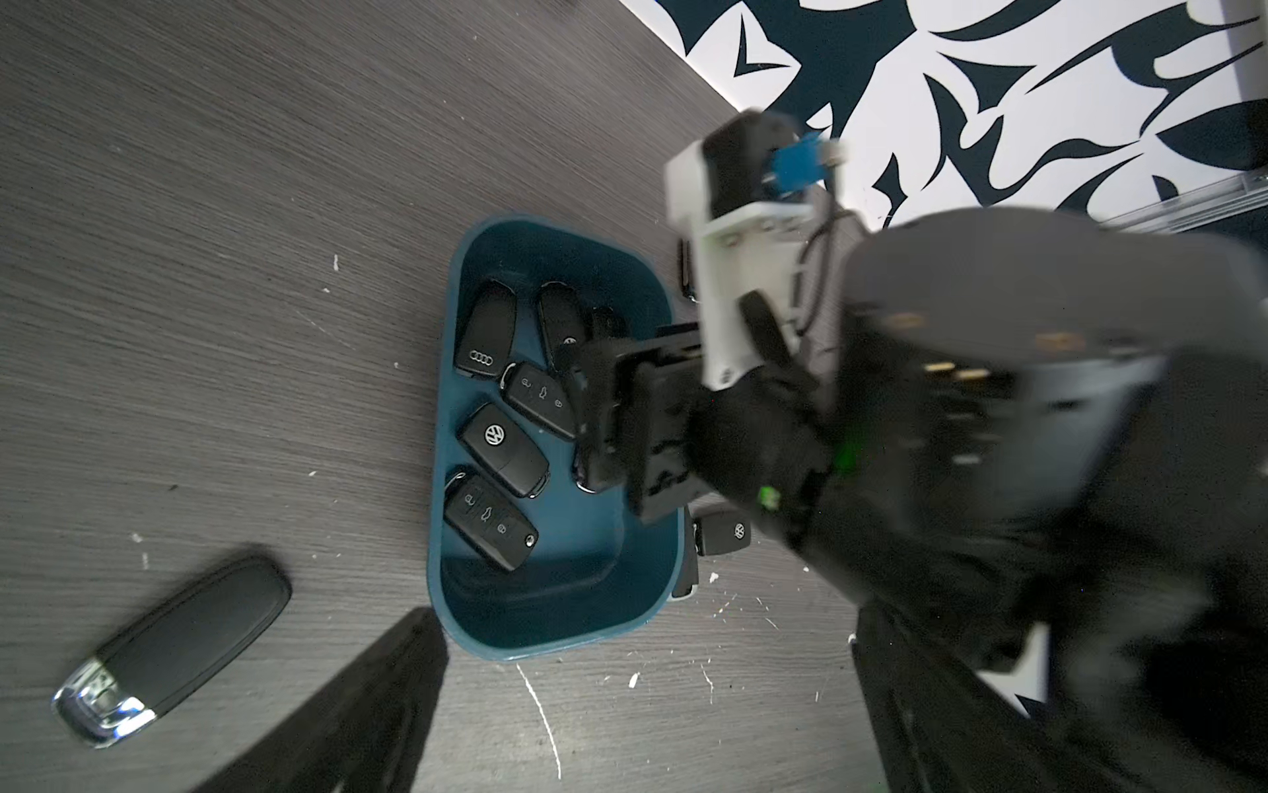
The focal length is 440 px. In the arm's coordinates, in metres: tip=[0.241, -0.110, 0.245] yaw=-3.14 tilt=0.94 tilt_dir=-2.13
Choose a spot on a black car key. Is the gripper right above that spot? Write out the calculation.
Black car key: at (499, 444)
Where the gripper would land: (423, 558)
Offset right in the image: about 0.034 m
Offset up in the image: about 0.067 m
Image right, in the arm's axes = (cos(yaw), sin(yaw)) = (cos(-3.14), sin(-3.14)) = (-1.000, -0.002)
Image up, in the arm's axes = (-sin(yaw), cos(yaw)) = (0.002, -1.000)
Move = offset right * image right + offset up * image up = 0.034 * (-1.000, -0.002) + 0.067 * (0.002, -1.000) = (-0.034, -0.067) m
Target = tip + move = (0.241, -0.110) + (-0.034, -0.067) = (0.207, -0.177) m
Length of the move = sqrt((-0.034)^2 + (-0.067)^2) = 0.075 m
Lined up (within 0.02 m)? 0.075 >= 0.02, so no
